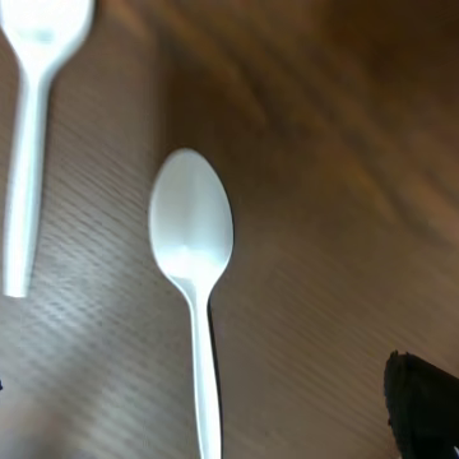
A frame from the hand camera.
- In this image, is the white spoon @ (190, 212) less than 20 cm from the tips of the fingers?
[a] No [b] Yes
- [b] Yes
